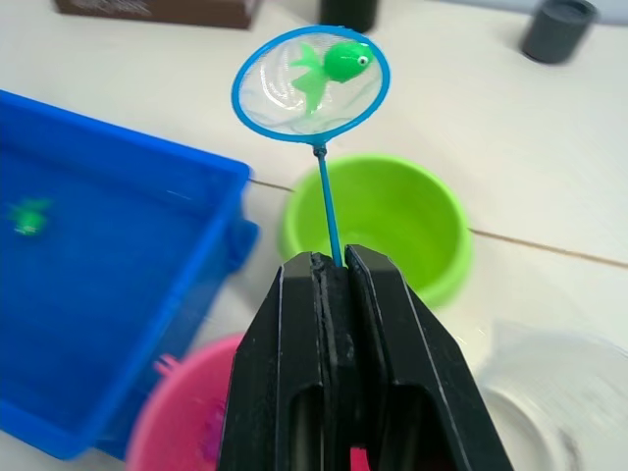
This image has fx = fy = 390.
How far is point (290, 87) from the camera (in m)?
0.18
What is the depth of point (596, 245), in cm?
31.6
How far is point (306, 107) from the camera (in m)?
0.18
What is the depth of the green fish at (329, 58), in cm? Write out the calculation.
Actual span ≈ 3.4 cm
Opposite edges: (295, 87), (352, 41)
Span in the image = √((352 − 295)² + (87 − 41)²) = 73 px
Distance = focal length × actual span / span in the image = 390 × 3.4 / 73 = 18.2 cm
